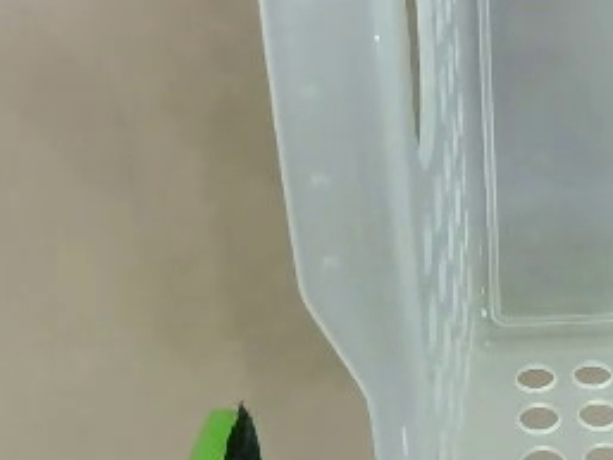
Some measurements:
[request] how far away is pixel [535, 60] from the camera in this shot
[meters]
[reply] The depth is 0.158 meters.
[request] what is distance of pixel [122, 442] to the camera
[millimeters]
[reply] Maybe 226 millimeters.
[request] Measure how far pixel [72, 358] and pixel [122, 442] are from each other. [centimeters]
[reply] Close to 2.8 centimeters.
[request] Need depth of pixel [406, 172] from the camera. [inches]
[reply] Its depth is about 3.8 inches.
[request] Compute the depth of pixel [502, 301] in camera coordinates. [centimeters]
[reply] Approximately 18.5 centimeters.
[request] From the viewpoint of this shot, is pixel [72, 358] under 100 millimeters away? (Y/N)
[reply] N
